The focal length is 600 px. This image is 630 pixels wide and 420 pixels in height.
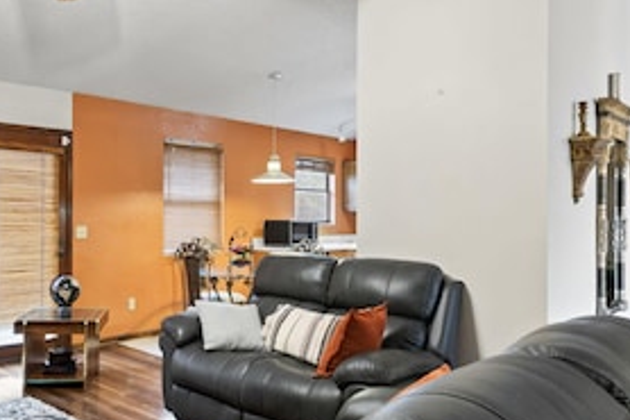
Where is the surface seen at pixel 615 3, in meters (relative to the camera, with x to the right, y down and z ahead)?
(1.86, -1.31, 4.14)

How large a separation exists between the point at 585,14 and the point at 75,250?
4.59 meters

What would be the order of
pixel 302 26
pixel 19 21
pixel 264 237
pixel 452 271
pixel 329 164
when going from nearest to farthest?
1. pixel 452 271
2. pixel 19 21
3. pixel 302 26
4. pixel 264 237
5. pixel 329 164

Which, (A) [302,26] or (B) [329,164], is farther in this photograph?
(B) [329,164]

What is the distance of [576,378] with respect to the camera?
1210mm

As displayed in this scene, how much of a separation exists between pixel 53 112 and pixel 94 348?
2.36 m

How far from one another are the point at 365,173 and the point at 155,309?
11.5ft

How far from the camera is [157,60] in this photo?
16.9 ft

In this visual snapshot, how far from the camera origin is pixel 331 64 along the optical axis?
5.91 meters

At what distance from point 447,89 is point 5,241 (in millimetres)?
3989

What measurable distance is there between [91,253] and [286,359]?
10.6 feet

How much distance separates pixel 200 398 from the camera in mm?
3418

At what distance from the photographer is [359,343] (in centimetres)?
313

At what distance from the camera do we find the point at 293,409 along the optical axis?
297 cm

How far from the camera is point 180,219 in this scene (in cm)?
671

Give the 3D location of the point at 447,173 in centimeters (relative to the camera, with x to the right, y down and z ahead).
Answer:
(69, -20, 343)

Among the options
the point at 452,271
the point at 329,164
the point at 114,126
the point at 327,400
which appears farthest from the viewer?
the point at 329,164

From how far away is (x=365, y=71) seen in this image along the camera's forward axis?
12.7 feet

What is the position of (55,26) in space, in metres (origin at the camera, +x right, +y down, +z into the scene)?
(-2.01, -1.41, 4.32)

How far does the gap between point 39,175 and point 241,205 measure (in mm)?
2728

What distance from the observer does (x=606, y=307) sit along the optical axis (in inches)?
155

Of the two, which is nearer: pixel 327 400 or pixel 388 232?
pixel 327 400
